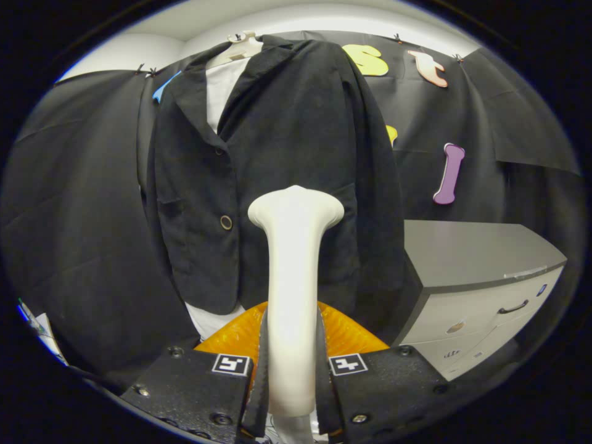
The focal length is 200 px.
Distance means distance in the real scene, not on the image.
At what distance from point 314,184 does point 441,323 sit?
0.341 m

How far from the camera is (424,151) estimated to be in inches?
23.96

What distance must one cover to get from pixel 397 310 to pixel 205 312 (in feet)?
1.192

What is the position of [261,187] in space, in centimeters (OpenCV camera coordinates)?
(-4.9, -5.6, 27.4)

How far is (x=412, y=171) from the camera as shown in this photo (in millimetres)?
647

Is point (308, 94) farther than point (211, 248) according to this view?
No

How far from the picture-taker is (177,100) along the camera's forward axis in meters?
0.240

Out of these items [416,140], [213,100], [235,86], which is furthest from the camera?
[416,140]

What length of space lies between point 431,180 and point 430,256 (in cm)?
56.5

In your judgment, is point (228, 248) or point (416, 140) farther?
point (416, 140)

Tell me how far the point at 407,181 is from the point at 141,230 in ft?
3.901

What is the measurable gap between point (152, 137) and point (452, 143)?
101.0 cm

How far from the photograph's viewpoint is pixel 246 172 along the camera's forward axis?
0.897 feet

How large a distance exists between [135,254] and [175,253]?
0.686 m

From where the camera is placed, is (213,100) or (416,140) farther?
(416,140)

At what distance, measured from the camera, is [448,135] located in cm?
55.5

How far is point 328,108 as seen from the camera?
9.52 inches

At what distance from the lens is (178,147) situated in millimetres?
275

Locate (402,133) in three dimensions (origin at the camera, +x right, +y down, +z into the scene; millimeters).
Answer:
(407, -388, 602)

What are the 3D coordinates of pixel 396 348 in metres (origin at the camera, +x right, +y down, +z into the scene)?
(0.047, 0.067, 0.064)

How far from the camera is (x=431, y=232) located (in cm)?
36.3

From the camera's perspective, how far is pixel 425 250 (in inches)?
11.26

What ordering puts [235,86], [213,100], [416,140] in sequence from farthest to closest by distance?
[416,140] > [213,100] > [235,86]
